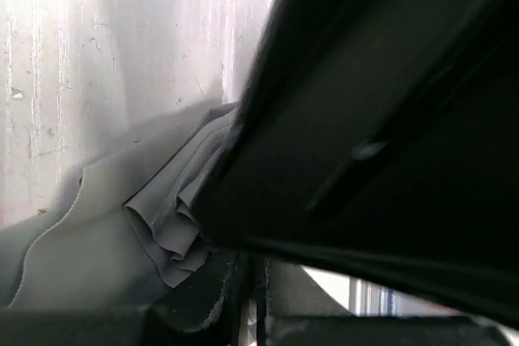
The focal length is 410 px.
fingertips → the grey cloth at (125, 242):
5 cm
